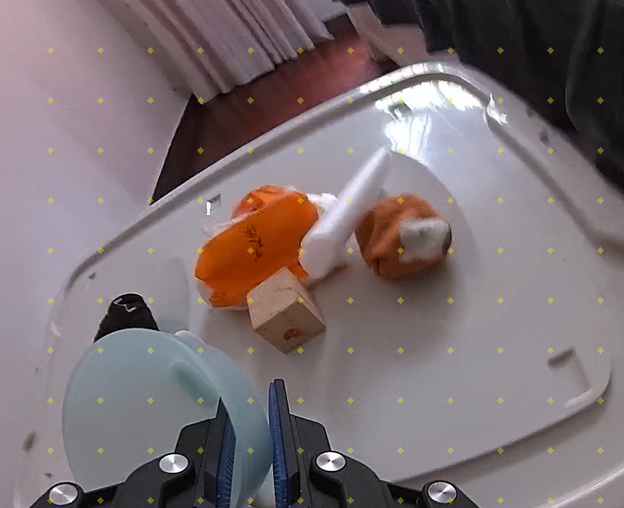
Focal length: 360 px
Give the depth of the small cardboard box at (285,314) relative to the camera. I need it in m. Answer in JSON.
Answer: {"answer_m": 0.215}
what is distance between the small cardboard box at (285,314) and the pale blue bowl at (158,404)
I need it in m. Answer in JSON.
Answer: {"answer_m": 0.118}
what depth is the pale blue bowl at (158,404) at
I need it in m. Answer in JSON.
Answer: {"answer_m": 0.103}
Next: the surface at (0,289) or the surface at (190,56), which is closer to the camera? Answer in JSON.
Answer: {"answer": "surface at (0,289)"}
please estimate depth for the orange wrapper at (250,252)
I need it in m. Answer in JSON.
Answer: {"answer_m": 0.260}
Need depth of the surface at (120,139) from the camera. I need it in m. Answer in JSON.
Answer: {"answer_m": 1.153}
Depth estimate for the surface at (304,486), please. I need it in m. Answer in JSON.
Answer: {"answer_m": 0.065}
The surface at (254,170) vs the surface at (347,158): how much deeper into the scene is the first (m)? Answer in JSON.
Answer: {"answer_m": 0.062}
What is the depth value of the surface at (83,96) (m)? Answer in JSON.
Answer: {"answer_m": 1.019}
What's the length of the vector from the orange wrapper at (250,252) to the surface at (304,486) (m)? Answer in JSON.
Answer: {"answer_m": 0.206}
